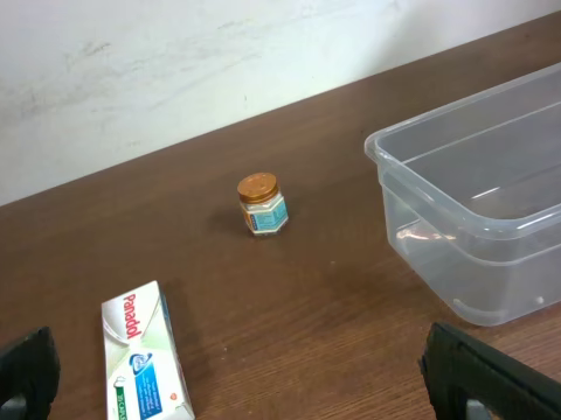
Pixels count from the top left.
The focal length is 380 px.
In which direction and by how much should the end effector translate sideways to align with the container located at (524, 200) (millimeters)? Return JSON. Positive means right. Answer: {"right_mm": 246}
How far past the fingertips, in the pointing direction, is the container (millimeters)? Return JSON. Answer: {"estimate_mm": 230}
